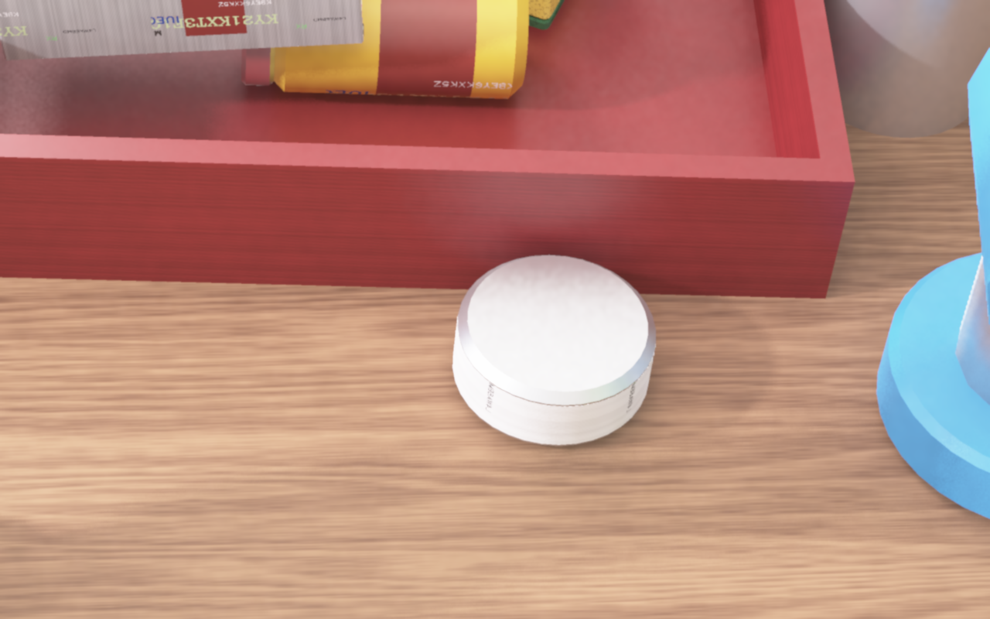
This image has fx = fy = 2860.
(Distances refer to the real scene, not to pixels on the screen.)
How far is pixel (564,412) to pixel (470,374)?
0.04 m
Depth reading at the can at (554,350)?
1.20 m
how far away is pixel (299,100) from the camera in this shot
1.34 m
Along the viewing direction, how far away is pixel (470,374)?
1.20 m
